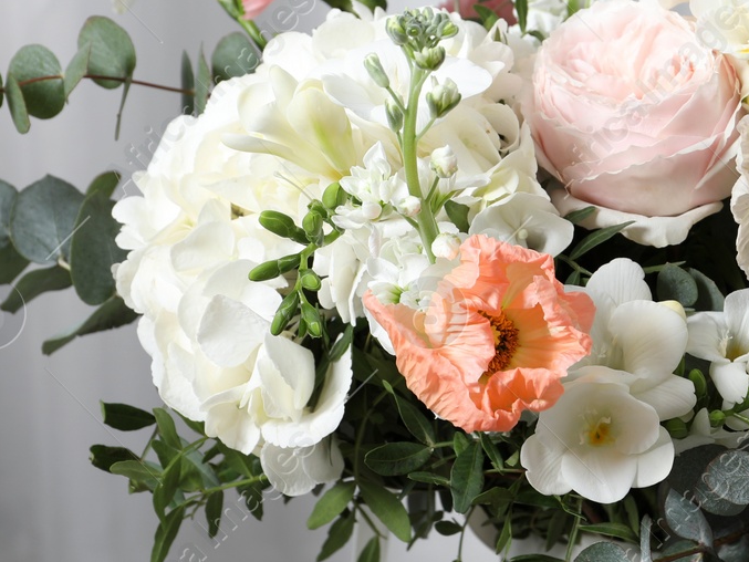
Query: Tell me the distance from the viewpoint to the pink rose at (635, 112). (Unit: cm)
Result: 48.3 centimetres.
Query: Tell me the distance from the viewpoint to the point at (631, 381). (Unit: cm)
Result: 47.7 centimetres.
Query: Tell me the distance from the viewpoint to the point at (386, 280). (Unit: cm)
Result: 46.0 centimetres.
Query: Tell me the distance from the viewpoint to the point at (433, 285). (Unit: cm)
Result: 45.3 centimetres.
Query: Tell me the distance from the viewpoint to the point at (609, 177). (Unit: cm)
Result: 49.3 centimetres.
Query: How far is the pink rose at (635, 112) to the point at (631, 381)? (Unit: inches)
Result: 2.7 inches.
